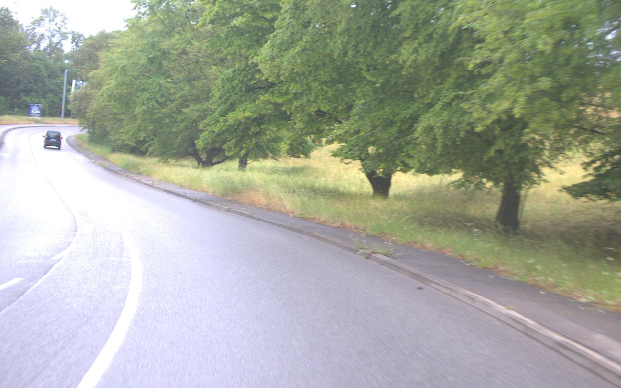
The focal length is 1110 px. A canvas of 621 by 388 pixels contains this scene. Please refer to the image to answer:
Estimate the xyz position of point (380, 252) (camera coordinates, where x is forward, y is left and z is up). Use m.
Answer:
(18.29, -1.19, -1.02)

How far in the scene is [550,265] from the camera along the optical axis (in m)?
14.7

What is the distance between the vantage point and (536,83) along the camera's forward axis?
1390 centimetres

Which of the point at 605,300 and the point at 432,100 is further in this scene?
the point at 432,100

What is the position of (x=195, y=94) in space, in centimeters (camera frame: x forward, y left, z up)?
(6747, 689, 577)

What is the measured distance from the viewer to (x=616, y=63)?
14.3m

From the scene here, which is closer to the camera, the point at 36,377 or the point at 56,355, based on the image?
the point at 36,377

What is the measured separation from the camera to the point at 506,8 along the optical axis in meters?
14.9

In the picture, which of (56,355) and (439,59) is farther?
(439,59)

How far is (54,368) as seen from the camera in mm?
8489

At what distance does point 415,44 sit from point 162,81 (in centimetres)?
4741

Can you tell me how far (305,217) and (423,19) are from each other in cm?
888

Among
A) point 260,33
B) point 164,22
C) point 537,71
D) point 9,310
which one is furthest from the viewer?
point 164,22

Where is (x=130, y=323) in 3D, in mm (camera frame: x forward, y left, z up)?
(11014, 1768, -1317)

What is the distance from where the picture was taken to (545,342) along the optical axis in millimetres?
9875

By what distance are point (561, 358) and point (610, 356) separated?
25.1 inches

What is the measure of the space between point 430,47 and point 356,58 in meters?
3.64

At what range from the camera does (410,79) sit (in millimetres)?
25146

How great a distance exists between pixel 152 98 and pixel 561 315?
192 feet

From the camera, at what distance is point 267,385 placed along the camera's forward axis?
8.02 m

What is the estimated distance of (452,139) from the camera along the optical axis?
21.7 meters

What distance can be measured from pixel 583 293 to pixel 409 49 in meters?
11.9

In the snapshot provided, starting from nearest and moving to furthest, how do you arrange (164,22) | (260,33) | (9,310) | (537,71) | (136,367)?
(136,367)
(9,310)
(537,71)
(260,33)
(164,22)
